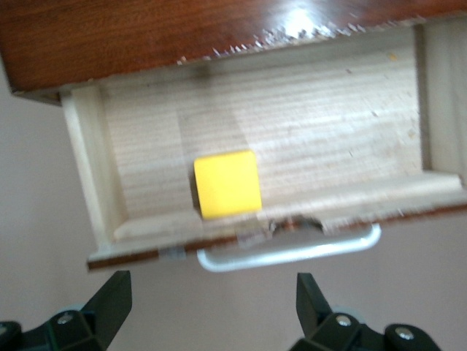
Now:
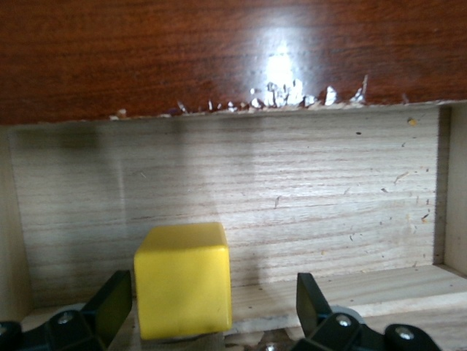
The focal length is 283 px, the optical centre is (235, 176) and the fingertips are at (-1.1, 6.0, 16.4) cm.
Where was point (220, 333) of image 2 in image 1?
[254, 214]
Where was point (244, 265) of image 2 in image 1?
[270, 180]
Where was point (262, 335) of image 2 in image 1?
[284, 215]
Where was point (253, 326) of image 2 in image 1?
[277, 210]
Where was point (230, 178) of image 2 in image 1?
[253, 116]
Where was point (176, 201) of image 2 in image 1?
[217, 136]
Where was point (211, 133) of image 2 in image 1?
[236, 84]
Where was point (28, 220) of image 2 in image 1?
[120, 158]
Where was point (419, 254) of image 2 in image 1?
[409, 162]
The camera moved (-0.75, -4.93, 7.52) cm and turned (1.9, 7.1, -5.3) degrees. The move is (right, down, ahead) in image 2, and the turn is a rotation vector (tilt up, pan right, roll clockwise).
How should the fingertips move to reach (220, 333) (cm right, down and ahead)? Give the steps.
Same point in image 1: (254, 214)
Lens distortion: small
Without the rotation = (254, 214) rotated by (-1.9, -7.1, 5.3) degrees = (215, 224)
Parallax in y = 224 - 333 = -109 px
Pixels from centre = 224 - 176 = 48 px
Depth = (focal length × move down - pixels from centre × move ahead) / parallax = (283 × (-4.93) - 48 × 7.52) / (-109) = (-1395.19 - 360.96) / (-109) = -1756.15 / (-109) = 16.1 cm
Right of the camera = (x - centre x) × depth / focal length = (220 - 235) × 16.1 / 283 = -0.9 cm
Down from the camera = (y - centre y) × depth / focal length = (333 - 176) × 16.1 / 283 = 8.9 cm
From the fingertips = (right, down, depth) - fingertips = (-0.9, 8.9, 16.1) - (-1.1, 6.0, 16.4) = (0.2, 2.9, -0.3) cm
Would the fingertips close on that exact spot? no
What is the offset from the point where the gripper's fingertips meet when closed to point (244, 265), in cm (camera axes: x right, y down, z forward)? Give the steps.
Same point in image 1: (270, 180)
Lens distortion: small
Without the rotation = (270, 180) rotated by (-1.9, -7.1, 5.3) degrees = (234, 191)
Parallax in y = 191 - 265 = -74 px
Pixels from centre = 191 - 176 = 15 px
Depth = (focal length × move down - pixels from centre × move ahead) / parallax = (283 × (-4.93) - 15 × 7.52) / (-74) = (-1395.19 - 112.8) / (-74) = -1507.99 / (-74) = 20.4 cm
Right of the camera = (x - centre x) × depth / focal length = (244 - 235) × 20.4 / 283 = 0.6 cm
Down from the camera = (y - centre y) × depth / focal length = (265 - 176) × 20.4 / 283 = 6.4 cm
From the fingertips = (right, down, depth) - fingertips = (0.6, 6.4, 20.4) - (-1.1, 6.0, 16.4) = (1.7, 0.4, 4.0) cm
Would the fingertips close on that exact spot? no
